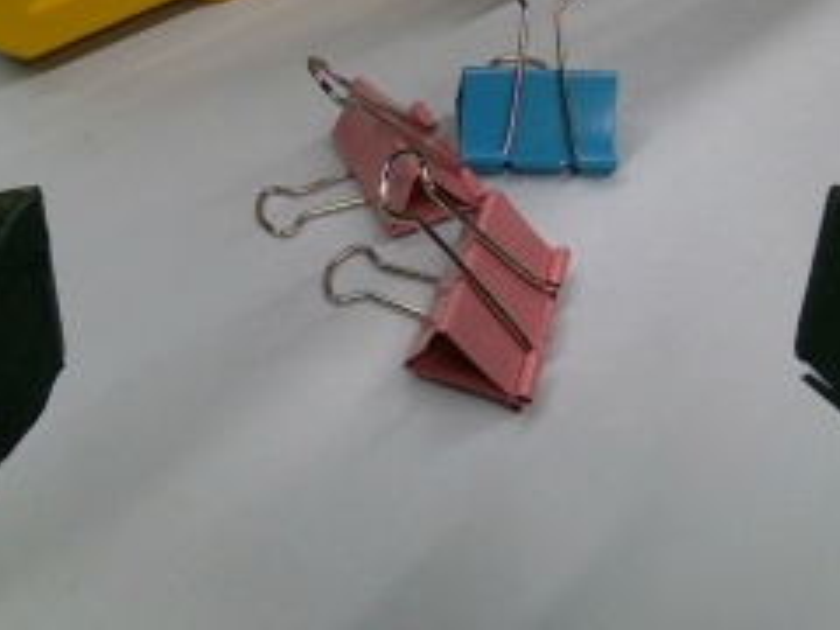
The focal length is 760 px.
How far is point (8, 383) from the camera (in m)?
0.079
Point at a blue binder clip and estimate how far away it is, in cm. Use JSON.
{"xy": [533, 110], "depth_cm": 20.4}
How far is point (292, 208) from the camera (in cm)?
20.1
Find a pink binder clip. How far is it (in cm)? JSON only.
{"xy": [477, 348], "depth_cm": 15.5}
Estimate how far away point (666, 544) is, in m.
0.142
